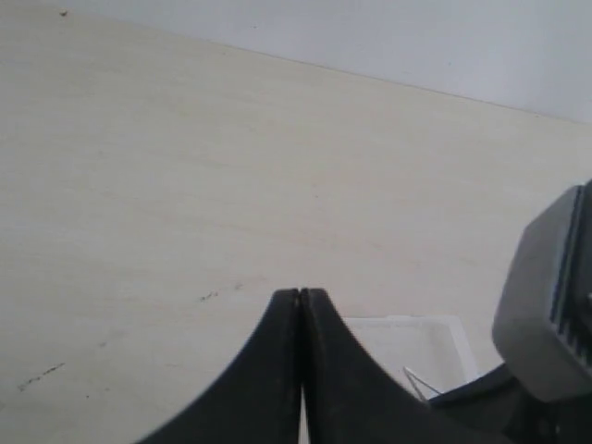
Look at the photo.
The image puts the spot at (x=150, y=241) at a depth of 15.2 inches.
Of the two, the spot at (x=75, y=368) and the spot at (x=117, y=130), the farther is the spot at (x=117, y=130).
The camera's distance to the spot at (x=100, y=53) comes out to 20.9 inches.
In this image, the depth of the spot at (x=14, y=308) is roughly 12.9 inches.
